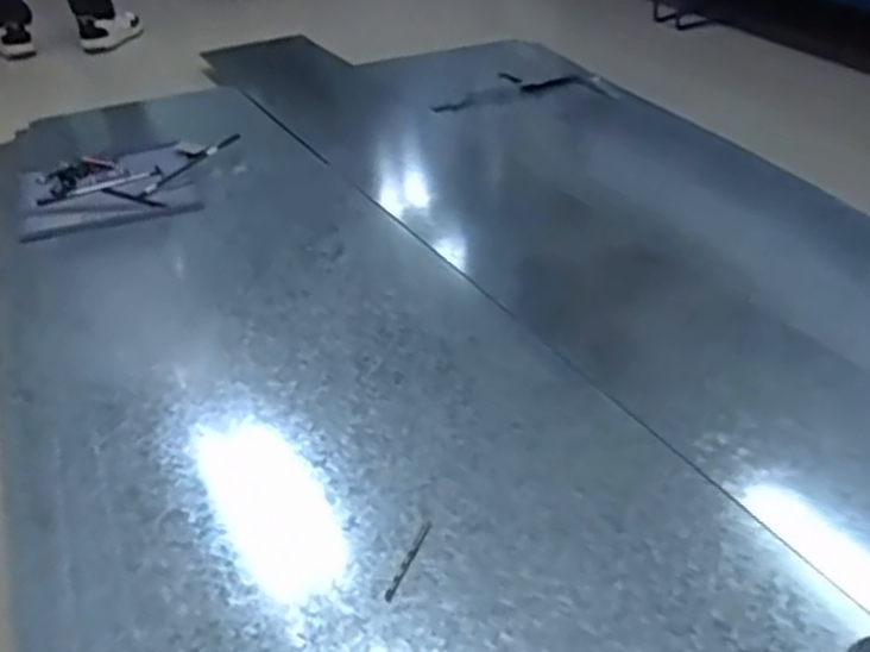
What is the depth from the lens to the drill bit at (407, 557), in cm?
81.4
